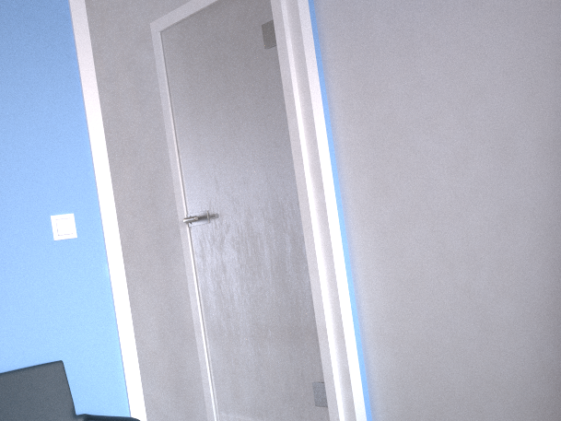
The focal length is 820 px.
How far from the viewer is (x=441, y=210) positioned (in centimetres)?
293

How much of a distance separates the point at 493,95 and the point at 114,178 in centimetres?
275

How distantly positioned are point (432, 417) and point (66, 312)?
142 cm

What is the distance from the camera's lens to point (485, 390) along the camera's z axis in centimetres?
285

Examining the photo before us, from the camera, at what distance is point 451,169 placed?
9.45ft

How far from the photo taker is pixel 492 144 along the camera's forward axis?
274 centimetres

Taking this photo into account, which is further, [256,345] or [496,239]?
[256,345]

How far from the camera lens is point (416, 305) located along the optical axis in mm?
3065

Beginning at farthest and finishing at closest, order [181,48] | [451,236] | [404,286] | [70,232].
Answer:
[181,48] > [404,286] > [451,236] > [70,232]

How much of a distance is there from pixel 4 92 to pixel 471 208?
1.58 m

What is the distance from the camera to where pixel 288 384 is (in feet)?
11.5

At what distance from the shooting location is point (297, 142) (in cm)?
333

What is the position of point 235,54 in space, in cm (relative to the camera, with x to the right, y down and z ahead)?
(-20, -67, 359)

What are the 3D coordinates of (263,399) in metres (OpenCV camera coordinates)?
(-0.07, 0.86, 3.65)

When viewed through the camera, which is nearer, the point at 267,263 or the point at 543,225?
the point at 543,225

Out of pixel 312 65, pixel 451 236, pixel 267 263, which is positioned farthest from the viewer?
pixel 267 263

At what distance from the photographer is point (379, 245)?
10.5 feet

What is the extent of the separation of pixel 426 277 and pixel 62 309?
1.31 meters

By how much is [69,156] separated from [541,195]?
1506 millimetres

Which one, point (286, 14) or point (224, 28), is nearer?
point (286, 14)

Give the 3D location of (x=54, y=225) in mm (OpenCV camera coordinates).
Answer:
(-721, 46, 2571)

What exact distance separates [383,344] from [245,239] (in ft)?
2.66

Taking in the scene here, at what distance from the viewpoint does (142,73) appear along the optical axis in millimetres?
4500
